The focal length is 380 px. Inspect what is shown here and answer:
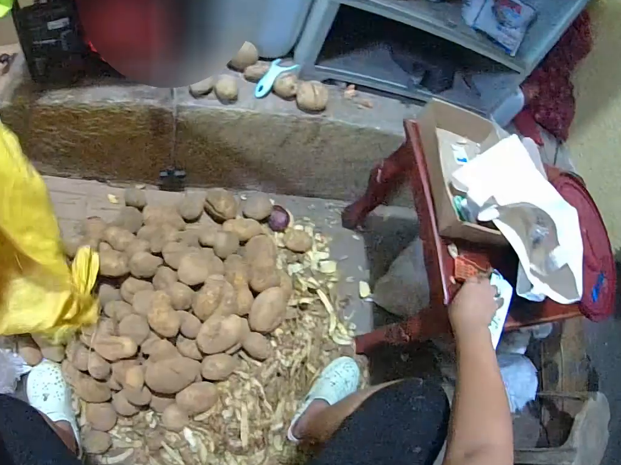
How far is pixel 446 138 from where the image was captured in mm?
775

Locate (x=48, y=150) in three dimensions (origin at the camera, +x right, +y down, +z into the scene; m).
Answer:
(-0.607, -0.205, 0.715)

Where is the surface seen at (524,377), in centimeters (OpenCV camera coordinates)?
(82.3, 49.7, 113.7)

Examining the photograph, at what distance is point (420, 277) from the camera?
1005mm

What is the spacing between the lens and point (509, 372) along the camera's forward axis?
1138 mm

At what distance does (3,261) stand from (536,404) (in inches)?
67.50

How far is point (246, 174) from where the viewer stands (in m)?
0.976

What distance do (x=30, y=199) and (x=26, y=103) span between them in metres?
0.339

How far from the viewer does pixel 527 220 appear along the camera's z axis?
2.160ft

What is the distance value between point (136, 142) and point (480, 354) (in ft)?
2.624

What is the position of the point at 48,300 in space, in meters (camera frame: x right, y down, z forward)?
(-0.448, 0.123, 0.529)

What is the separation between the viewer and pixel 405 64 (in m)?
0.873

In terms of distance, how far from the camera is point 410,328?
732mm

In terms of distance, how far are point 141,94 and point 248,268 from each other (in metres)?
0.443

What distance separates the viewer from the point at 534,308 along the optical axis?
2.697ft

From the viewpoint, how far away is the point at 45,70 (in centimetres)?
56.1
